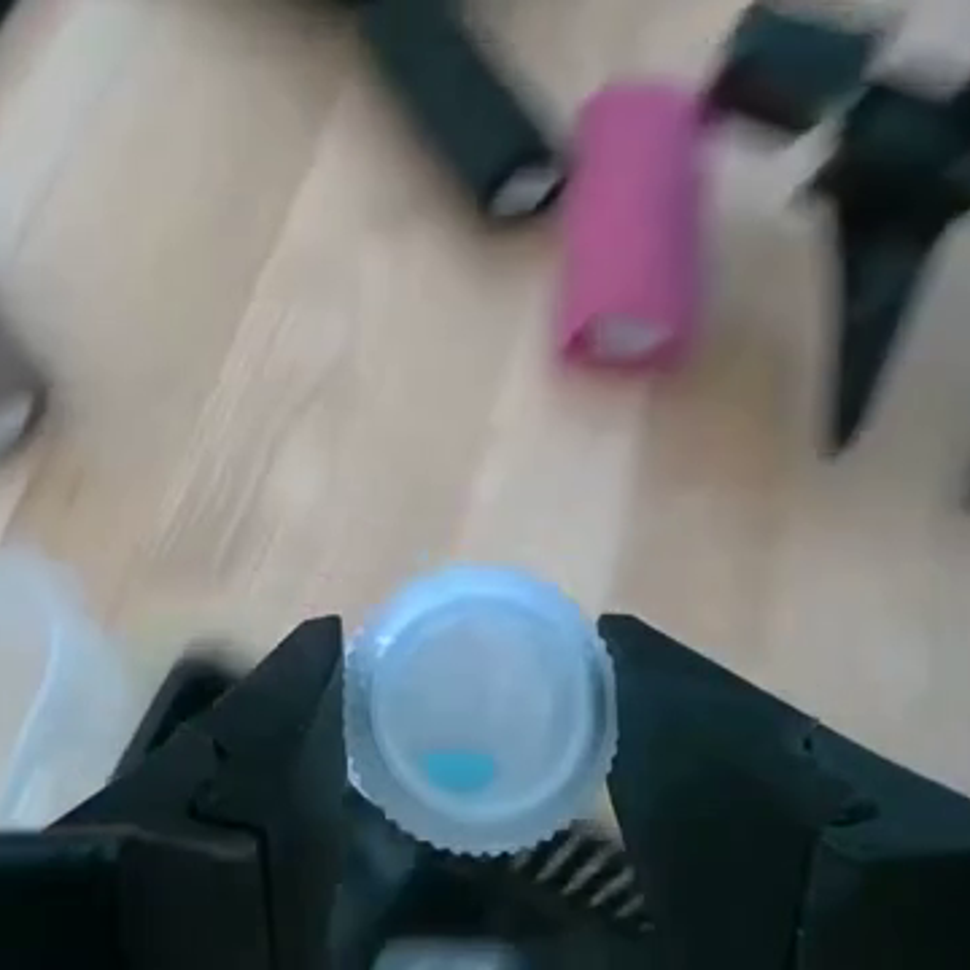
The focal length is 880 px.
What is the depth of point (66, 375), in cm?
29.8
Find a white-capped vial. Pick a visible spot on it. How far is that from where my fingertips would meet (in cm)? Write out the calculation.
Where the fingertips would meet: at (473, 646), depth ≈ 11.0 cm
White-capped vial: at (472, 707), depth ≈ 9.6 cm
Forward = object depth - fingertip depth = 9.6 - 11.0 = -1.4 cm
Right of the fingertips ≈ -0.1 cm
Down from the fingertips ≈ 0.5 cm
Straight-line distance = √(forward² + right² + down²) = √((-1.4)² + (-0.1)² + 0.5²) = 1.5 cm
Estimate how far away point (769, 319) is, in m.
0.291
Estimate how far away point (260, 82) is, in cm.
34.9
